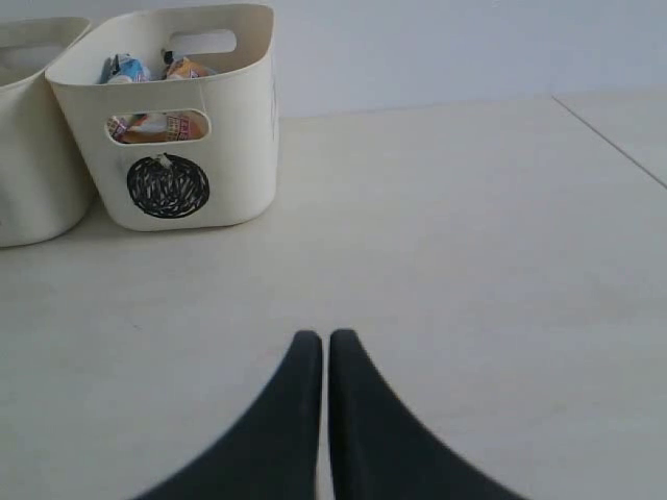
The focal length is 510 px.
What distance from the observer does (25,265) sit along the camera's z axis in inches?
17.44

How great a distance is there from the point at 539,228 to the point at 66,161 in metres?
0.419

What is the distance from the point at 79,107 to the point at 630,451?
42.5 cm

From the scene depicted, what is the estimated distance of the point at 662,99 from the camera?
0.658m

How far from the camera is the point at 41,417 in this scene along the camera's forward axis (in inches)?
12.45

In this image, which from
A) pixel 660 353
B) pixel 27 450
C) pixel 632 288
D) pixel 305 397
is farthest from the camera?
pixel 632 288

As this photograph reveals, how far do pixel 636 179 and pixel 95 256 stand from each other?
507mm

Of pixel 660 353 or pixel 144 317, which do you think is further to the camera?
pixel 144 317

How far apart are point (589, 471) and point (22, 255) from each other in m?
0.457

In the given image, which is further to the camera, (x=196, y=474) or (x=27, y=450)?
(x=27, y=450)

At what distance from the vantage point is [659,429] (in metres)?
0.287

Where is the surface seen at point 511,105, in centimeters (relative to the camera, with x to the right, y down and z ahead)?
(23.0, -15.8, 66.5)

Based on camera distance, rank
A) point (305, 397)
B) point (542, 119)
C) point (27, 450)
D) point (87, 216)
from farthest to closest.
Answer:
point (542, 119) → point (87, 216) → point (27, 450) → point (305, 397)

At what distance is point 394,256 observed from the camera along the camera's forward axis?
424mm

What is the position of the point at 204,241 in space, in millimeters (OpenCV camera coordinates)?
(-113, 12, 456)

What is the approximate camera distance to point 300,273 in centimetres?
41.3

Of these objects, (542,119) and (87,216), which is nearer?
(87,216)

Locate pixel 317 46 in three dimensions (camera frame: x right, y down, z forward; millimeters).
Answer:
(-18, -220, 623)

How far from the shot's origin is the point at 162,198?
44.2cm

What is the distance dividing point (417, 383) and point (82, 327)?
9.55 inches

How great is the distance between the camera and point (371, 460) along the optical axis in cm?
6.8

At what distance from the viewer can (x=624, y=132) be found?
586 millimetres

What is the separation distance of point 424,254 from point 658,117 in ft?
1.297
